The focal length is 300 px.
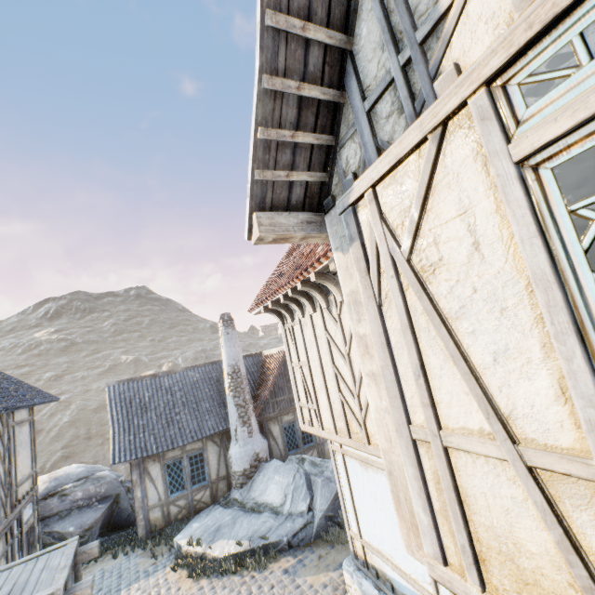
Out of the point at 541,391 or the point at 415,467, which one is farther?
the point at 415,467

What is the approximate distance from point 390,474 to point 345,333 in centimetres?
256

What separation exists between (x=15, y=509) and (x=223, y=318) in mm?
8673

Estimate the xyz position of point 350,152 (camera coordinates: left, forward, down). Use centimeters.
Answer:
(-51, 282, -137)

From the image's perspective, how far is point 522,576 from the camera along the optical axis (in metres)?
1.62

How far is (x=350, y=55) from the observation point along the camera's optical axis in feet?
8.64

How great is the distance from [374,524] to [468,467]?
521 centimetres

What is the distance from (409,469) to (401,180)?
2113mm

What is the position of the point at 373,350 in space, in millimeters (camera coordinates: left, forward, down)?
(-643, 2525, 454)

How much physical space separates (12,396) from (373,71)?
11124 millimetres

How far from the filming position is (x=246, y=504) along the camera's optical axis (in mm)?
11352

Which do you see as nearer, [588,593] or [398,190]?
[588,593]

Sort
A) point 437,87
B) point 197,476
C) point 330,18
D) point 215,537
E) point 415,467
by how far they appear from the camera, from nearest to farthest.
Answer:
point 437,87, point 415,467, point 330,18, point 215,537, point 197,476

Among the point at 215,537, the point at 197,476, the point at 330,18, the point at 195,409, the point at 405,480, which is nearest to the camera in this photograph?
the point at 405,480

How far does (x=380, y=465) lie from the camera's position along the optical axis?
535 cm

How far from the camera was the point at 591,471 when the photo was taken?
1280 mm

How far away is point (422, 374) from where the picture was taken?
6.66 ft

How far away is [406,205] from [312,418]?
539 cm

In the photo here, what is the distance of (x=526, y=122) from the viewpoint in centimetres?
137

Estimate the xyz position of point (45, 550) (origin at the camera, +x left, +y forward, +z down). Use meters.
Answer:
(4.83, 5.70, 4.85)

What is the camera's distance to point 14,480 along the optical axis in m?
8.54

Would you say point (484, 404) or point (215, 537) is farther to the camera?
point (215, 537)

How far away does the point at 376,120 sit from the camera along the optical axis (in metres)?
2.48
